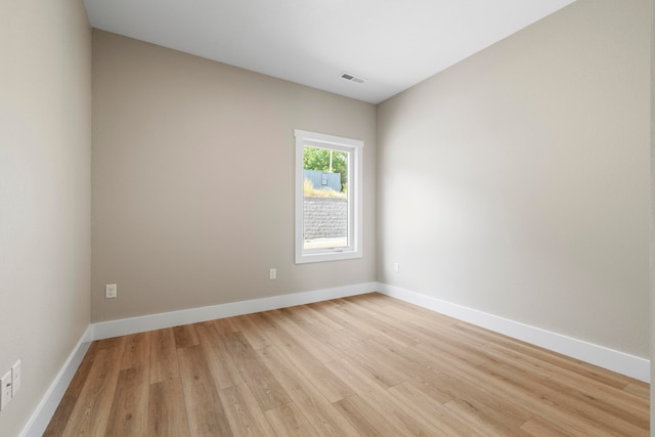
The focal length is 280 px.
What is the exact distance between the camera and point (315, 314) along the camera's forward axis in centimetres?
302

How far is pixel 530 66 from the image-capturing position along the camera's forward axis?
2.34 m

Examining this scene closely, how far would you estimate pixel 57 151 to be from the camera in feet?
5.36

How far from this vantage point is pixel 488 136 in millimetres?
2646

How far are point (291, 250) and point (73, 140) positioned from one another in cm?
214

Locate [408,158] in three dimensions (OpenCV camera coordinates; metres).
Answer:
(1.03, -0.76, 3.51)

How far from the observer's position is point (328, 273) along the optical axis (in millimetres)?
3600

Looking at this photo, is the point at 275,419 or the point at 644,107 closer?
the point at 275,419

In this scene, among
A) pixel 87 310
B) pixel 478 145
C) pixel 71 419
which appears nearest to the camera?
pixel 71 419

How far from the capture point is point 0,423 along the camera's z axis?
3.37 ft

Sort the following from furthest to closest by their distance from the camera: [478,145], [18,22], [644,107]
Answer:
[478,145] > [644,107] > [18,22]

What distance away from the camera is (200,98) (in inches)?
110

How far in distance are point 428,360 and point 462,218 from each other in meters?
1.48

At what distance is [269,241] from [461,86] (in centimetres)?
264

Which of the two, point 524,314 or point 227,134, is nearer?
point 524,314

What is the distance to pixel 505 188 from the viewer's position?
2.52 meters

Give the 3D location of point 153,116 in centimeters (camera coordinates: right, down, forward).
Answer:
(-163, -96, 260)

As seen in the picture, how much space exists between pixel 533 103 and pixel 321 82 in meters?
2.18

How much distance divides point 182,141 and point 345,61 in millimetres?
1852

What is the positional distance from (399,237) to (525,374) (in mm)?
1959

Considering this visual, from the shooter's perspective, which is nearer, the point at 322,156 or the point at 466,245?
the point at 466,245

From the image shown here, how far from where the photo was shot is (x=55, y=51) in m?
1.58

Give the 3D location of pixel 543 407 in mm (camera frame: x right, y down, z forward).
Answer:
(1205, 1054, 1545)
